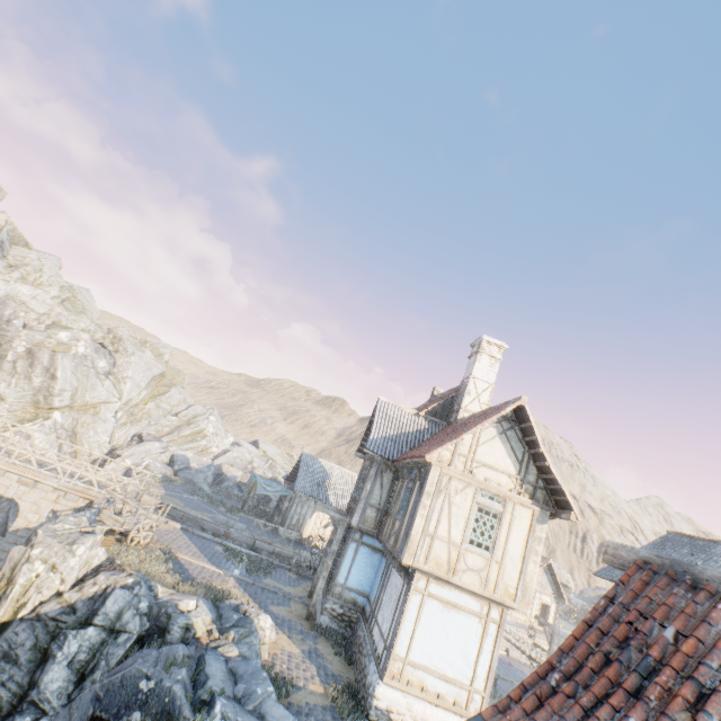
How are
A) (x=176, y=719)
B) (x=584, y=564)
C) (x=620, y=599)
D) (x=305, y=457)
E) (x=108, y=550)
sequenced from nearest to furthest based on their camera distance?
(x=620, y=599), (x=176, y=719), (x=108, y=550), (x=305, y=457), (x=584, y=564)

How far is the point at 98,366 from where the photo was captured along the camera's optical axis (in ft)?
120

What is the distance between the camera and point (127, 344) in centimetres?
4069

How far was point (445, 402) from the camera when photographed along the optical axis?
19.3m

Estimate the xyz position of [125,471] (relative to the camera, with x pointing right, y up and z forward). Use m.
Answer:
(-21.62, -10.22, 33.19)

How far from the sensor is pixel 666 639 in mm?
3553

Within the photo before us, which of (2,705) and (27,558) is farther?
(27,558)

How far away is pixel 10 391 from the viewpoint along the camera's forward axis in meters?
30.8

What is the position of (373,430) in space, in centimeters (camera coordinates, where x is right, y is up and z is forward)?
(60, -326, 1669)

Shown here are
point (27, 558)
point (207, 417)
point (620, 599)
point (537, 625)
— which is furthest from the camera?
point (207, 417)

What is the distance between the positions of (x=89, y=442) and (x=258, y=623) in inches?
1247

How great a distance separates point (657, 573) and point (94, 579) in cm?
1414

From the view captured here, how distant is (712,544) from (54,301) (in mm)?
50422

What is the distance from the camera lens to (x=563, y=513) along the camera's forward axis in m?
11.2

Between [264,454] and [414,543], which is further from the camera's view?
[264,454]

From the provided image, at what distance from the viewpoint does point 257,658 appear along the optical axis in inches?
394

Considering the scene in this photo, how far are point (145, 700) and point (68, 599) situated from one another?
462cm

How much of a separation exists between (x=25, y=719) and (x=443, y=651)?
1034 cm

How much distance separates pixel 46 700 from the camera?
8641 millimetres

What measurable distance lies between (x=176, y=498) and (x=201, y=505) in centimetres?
192

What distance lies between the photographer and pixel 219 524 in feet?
75.9

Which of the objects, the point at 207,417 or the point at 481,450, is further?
the point at 207,417

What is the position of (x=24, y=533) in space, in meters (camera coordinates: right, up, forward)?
(-16.70, -8.59, 17.91)
